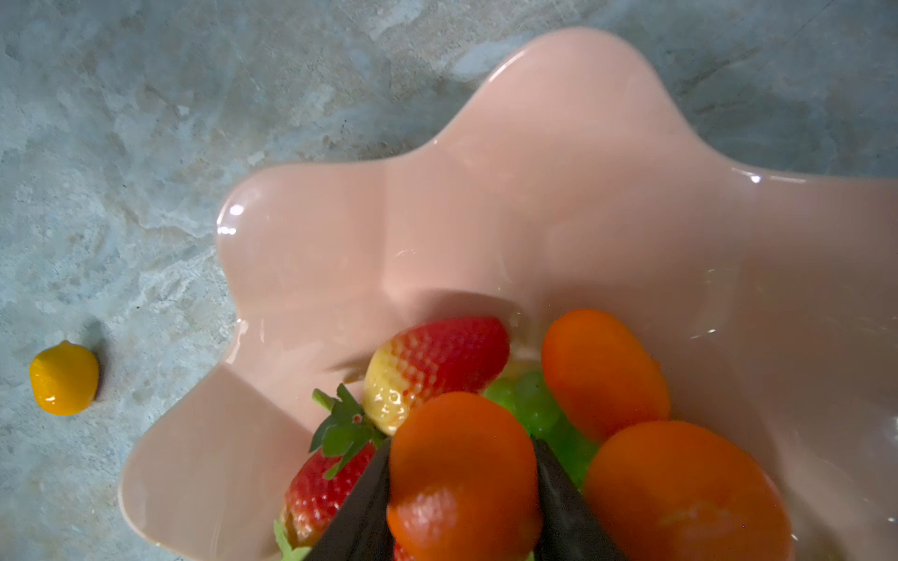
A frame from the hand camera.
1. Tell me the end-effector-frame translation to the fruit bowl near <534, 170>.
24 mm right, 71 mm up, 41 mm forward
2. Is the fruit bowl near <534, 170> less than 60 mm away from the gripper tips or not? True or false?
false
